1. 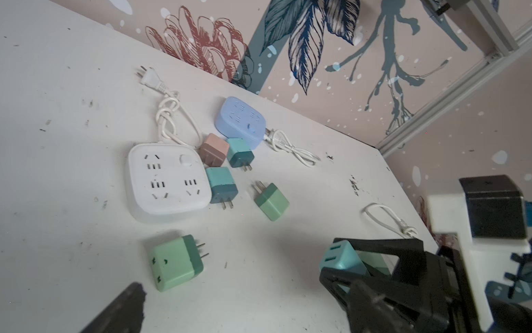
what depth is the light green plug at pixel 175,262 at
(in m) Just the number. 0.233
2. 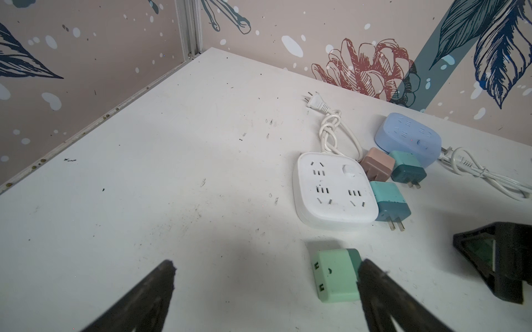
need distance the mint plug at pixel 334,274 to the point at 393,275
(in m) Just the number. 0.087
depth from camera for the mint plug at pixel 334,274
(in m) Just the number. 0.176
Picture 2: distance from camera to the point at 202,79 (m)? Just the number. 0.402
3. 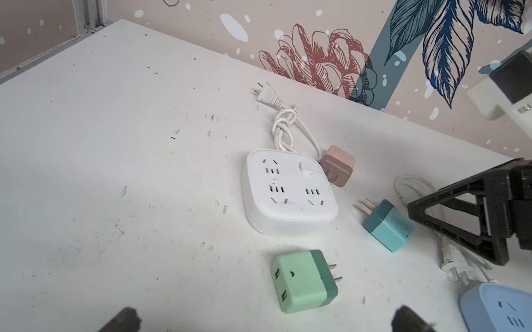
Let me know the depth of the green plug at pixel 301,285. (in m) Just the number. 0.216
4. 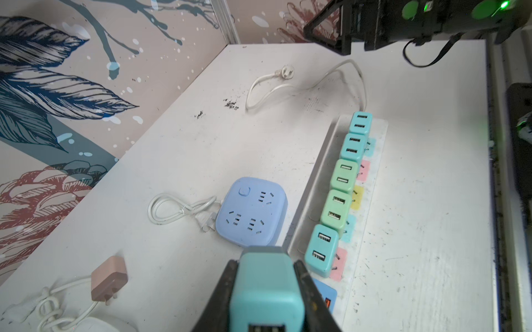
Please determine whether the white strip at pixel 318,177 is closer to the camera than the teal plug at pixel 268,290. No
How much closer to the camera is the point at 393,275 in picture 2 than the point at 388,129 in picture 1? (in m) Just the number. 0.683
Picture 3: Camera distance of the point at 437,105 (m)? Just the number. 0.606
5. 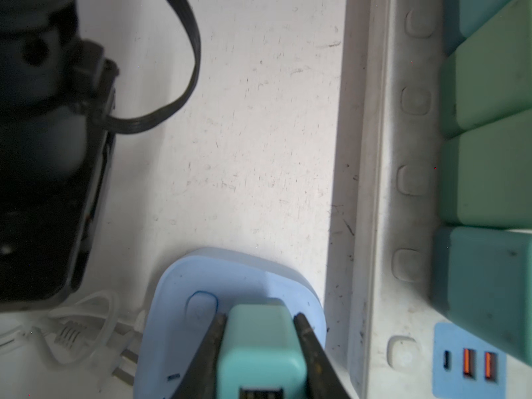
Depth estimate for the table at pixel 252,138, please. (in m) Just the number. 0.158
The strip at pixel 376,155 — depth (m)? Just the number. 0.127
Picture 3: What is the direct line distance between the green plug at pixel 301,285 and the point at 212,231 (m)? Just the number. 0.096
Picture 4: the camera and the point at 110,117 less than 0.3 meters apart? No
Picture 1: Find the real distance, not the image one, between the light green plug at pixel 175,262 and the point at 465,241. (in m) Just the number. 0.240
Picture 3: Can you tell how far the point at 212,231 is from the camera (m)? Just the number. 0.256
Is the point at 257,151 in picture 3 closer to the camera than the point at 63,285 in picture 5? No
